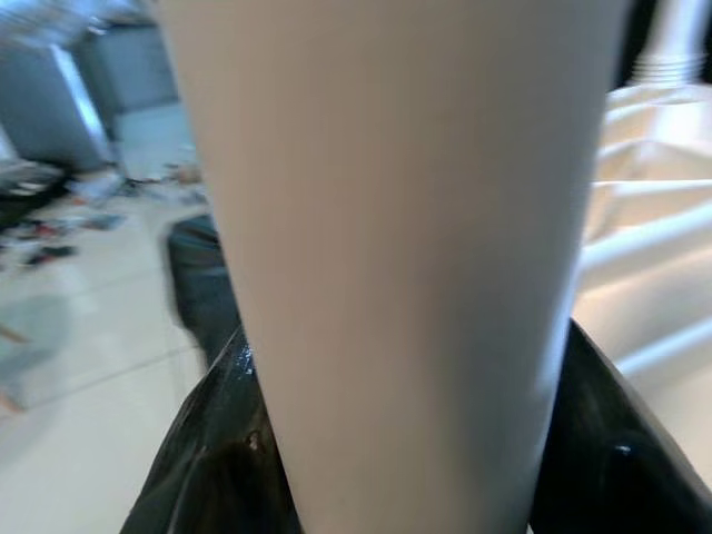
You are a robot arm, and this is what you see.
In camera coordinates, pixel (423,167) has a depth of 2 in.
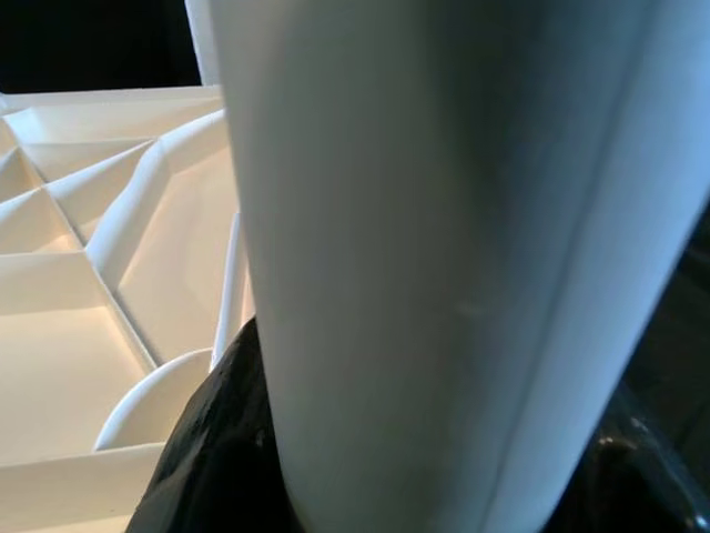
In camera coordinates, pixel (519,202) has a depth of 2 in.
